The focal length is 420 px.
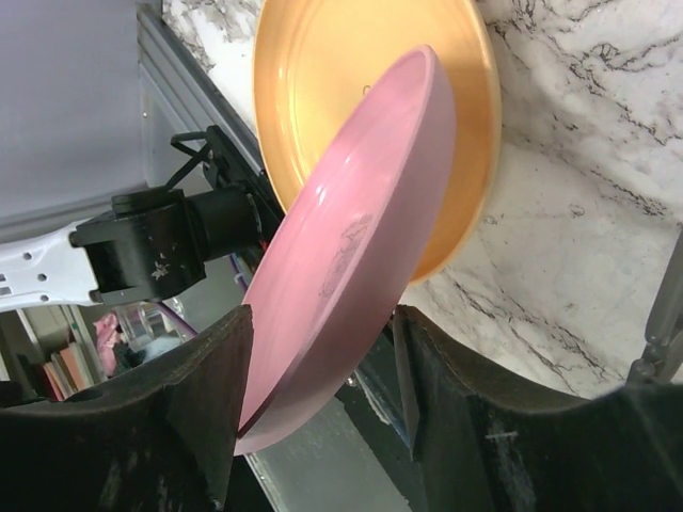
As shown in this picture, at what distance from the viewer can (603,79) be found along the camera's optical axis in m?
0.16

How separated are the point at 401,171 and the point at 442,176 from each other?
1.6 centimetres

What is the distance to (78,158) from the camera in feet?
1.91

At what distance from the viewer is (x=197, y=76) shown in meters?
0.44

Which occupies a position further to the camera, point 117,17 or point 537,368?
point 117,17

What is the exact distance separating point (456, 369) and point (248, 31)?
0.34 meters

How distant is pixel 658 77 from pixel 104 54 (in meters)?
0.56

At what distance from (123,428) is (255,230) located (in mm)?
339

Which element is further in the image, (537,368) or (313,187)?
(313,187)

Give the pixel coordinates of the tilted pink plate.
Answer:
(342,268)

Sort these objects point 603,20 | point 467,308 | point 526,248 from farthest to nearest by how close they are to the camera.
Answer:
point 467,308 > point 526,248 > point 603,20

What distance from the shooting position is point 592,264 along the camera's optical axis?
18.7cm

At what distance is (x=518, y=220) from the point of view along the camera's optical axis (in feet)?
0.68

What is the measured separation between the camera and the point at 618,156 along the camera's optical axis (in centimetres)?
16.5

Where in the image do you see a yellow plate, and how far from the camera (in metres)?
(321,64), 0.270 metres

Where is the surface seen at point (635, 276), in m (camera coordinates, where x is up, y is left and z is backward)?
(-0.007, -0.123, -0.175)

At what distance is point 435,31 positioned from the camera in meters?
0.19

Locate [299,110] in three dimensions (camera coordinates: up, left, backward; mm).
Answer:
(107, 33, -300)

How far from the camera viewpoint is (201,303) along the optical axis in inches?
25.86
